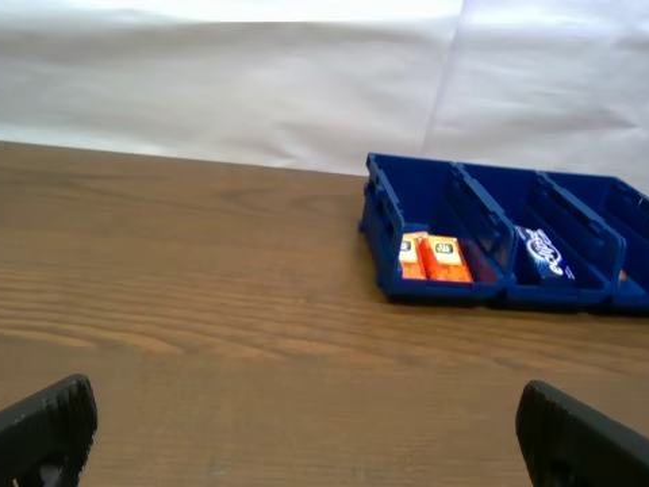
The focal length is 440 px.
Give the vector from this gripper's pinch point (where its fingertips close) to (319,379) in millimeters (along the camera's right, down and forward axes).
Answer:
(2, 61, 216)

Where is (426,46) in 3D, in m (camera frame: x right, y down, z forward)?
(0.123, -0.239, 0.540)

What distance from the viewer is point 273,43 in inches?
20.77

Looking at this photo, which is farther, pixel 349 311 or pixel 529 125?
pixel 529 125

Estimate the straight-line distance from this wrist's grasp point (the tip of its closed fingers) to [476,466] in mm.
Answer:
227

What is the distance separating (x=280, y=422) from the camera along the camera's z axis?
10.91 inches

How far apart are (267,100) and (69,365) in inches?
15.61

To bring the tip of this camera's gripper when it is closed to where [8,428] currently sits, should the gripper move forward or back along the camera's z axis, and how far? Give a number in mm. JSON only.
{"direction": "back", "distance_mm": 26}

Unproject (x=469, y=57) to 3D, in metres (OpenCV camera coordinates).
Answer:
(0.179, -0.230, 0.552)

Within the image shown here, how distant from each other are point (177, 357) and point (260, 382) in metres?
0.062

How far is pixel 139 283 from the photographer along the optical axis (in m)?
0.368

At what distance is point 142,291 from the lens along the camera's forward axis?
0.360 meters

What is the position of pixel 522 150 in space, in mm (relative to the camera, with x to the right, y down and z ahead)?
(274, -128, 624)

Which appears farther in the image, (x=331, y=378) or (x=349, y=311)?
(x=349, y=311)

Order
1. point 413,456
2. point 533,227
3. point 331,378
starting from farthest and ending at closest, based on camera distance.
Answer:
point 533,227 → point 331,378 → point 413,456

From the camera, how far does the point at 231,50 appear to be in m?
0.529

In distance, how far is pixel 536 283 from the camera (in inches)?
15.73

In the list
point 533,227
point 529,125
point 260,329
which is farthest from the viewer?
point 529,125

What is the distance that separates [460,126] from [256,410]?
18.51 inches

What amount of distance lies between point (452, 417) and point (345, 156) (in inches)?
15.46

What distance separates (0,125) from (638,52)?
828 millimetres

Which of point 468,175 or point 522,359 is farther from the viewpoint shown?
point 468,175

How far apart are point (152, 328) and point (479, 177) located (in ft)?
1.234

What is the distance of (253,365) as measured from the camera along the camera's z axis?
31.2cm

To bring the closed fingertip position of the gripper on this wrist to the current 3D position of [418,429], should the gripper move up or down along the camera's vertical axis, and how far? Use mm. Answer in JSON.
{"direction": "down", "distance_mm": 86}

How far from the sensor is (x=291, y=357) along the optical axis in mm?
324

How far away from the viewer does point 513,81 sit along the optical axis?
0.572m
